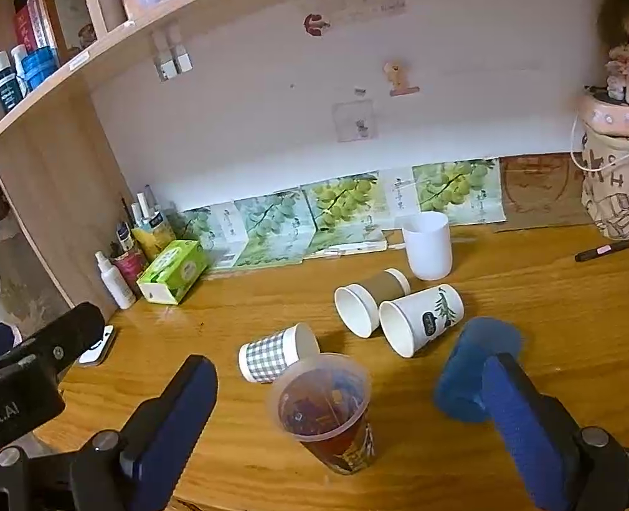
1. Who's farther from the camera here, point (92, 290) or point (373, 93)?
Looking at point (92, 290) and point (373, 93), the one further back is point (92, 290).
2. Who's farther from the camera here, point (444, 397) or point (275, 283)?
Looking at point (444, 397) and point (275, 283), the one further back is point (275, 283).
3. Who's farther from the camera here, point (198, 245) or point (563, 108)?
Looking at point (198, 245) and point (563, 108), the one further back is point (198, 245).
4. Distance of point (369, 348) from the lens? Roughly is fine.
The camera is separated from point (369, 348) by 0.48 meters.
